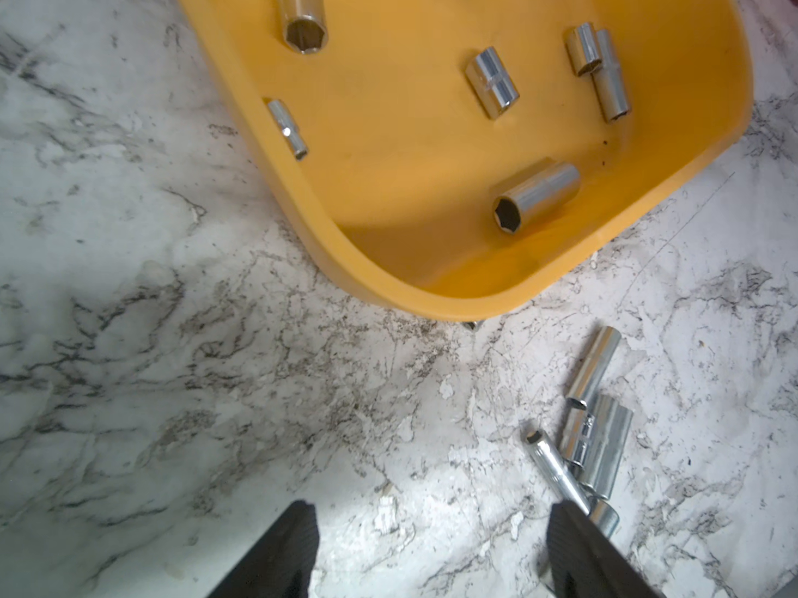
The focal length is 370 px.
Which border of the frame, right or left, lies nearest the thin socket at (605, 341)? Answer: Right.
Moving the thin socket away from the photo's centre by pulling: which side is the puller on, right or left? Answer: Right.
